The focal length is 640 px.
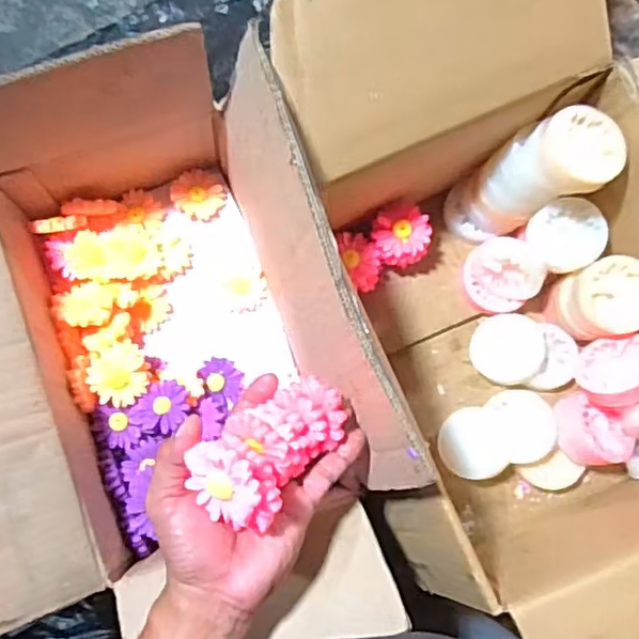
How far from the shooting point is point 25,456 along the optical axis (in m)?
0.459

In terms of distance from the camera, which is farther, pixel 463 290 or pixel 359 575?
pixel 463 290

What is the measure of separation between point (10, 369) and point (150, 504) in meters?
0.167

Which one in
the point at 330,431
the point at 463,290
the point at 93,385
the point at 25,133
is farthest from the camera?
the point at 463,290

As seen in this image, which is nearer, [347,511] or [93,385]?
[347,511]

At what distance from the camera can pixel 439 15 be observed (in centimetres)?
49.5

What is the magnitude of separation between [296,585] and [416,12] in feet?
1.399

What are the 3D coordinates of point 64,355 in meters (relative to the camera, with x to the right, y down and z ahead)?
(-0.232, 0.033, 0.567)

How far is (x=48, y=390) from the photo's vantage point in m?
0.494

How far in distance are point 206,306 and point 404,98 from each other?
0.268 m

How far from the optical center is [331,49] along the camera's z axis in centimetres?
47.3

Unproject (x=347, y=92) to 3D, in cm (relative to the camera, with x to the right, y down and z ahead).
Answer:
(2.0, -17.0, 49.2)

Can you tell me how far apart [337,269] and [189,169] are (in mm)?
281

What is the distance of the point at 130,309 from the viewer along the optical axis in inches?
24.11

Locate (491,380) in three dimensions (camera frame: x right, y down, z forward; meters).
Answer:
(0.165, 0.060, 0.636)

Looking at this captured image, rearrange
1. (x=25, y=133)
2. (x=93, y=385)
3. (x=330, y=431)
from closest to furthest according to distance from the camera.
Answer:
(x=330, y=431) → (x=25, y=133) → (x=93, y=385)

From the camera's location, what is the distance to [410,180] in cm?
59.7

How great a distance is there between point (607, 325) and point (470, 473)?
6.90 inches

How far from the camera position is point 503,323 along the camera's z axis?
0.636 m

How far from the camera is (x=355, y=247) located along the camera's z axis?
24.16 inches

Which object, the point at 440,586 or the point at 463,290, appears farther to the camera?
the point at 463,290

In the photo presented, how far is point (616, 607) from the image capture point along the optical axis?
46.2 centimetres

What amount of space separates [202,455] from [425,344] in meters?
0.317
